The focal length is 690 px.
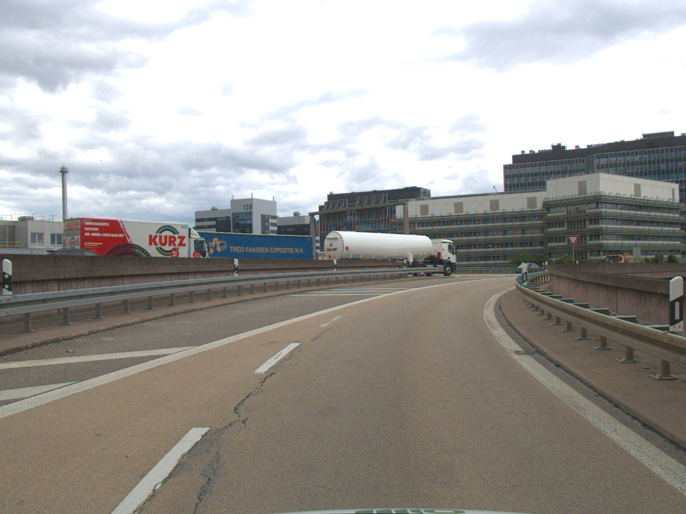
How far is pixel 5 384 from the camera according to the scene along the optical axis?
8.09 metres

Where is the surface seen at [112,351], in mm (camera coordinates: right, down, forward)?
(-3550, 1390, 10864)

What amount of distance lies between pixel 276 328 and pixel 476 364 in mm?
5534

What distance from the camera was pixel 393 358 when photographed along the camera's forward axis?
10.6 meters

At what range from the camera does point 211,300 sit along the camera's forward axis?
2167 centimetres

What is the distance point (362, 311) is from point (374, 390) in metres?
11.3

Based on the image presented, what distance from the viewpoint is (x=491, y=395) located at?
7821mm

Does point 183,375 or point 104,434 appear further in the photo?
point 183,375

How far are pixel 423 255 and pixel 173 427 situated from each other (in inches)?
2161

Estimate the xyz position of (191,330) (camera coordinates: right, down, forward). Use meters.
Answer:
(-2.99, 1.39, 13.82)

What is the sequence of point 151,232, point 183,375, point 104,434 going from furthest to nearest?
point 151,232, point 183,375, point 104,434

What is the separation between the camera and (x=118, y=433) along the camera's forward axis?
606 cm

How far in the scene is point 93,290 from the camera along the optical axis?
1402 centimetres

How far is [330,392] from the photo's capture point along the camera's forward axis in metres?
7.87

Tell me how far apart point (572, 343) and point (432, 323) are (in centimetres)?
500

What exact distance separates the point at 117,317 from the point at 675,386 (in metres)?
11.8

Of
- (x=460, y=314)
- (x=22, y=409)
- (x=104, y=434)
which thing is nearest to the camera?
(x=104, y=434)

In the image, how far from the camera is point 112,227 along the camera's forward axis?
144ft

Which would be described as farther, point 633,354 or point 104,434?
point 633,354

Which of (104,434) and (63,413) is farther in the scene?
(63,413)

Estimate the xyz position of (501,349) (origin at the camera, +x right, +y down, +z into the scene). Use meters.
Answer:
(2.72, 1.51, 11.76)

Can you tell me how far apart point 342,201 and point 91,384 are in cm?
7025

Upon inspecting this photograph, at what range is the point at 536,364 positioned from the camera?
1004 cm
